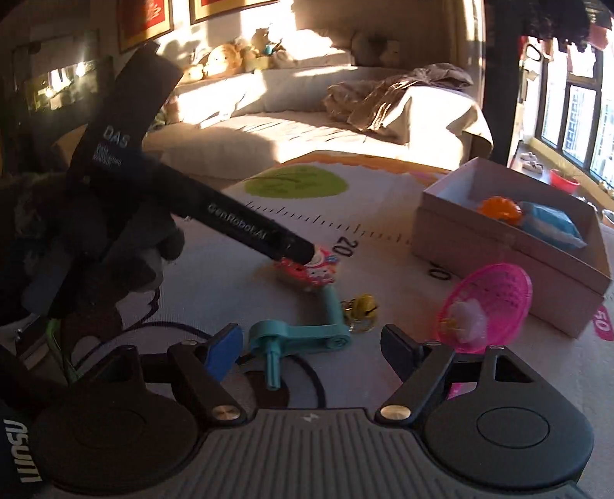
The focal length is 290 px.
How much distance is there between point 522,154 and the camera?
247.5 cm

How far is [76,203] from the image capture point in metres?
0.12

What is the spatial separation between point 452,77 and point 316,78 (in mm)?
758

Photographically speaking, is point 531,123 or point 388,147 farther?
point 531,123

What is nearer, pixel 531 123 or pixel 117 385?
pixel 117 385

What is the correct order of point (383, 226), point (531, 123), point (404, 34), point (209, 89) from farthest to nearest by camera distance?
point (531, 123)
point (209, 89)
point (404, 34)
point (383, 226)

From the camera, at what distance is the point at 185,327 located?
0.681 feet

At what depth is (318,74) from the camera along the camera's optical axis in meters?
1.37

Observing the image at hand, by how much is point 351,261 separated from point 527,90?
4145 mm

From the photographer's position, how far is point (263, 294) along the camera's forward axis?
0.791ft

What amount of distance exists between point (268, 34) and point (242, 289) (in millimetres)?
1839

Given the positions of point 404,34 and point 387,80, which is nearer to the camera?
point 387,80

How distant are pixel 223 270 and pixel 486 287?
0.752 feet

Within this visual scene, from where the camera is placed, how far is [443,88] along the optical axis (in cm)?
84.0

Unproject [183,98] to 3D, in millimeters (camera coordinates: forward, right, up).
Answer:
(1644, -839, 1037)

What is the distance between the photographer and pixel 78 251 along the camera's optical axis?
0.12 m

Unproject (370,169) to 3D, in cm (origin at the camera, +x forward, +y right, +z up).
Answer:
(47.6, 11.0, 13.9)

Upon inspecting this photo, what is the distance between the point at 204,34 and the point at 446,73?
1707 millimetres

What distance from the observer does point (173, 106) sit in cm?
164.0

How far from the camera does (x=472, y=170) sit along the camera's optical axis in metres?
0.35

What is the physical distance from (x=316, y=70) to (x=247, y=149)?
0.69m

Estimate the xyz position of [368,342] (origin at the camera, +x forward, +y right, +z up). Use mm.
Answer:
(197, 44, -67)

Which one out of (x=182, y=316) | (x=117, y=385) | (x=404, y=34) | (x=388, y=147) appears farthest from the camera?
(x=404, y=34)
